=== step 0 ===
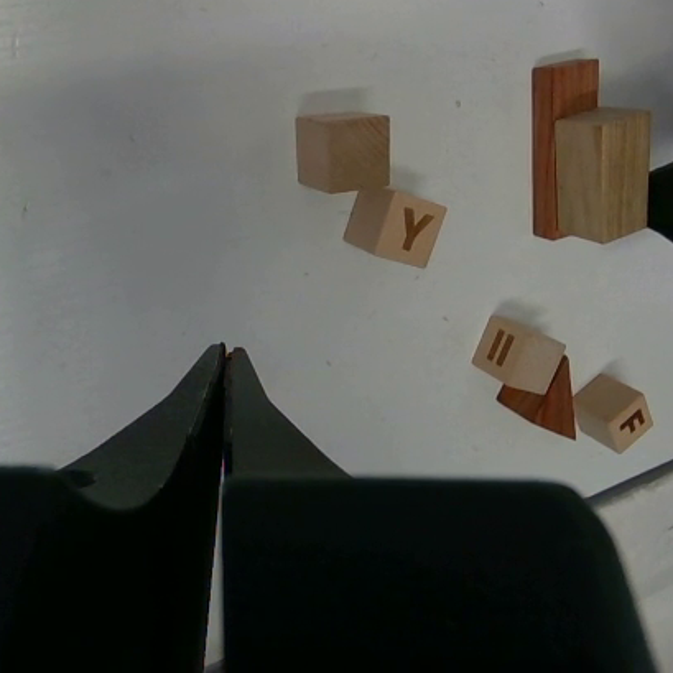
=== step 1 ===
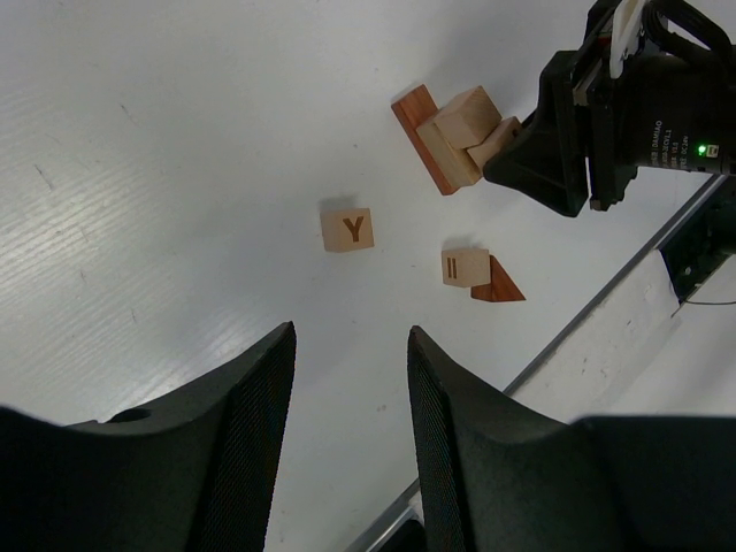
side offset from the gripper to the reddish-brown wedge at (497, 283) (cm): 12 to the right
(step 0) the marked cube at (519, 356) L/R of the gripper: right
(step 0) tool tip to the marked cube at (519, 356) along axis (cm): 11
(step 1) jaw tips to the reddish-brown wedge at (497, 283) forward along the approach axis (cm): 17
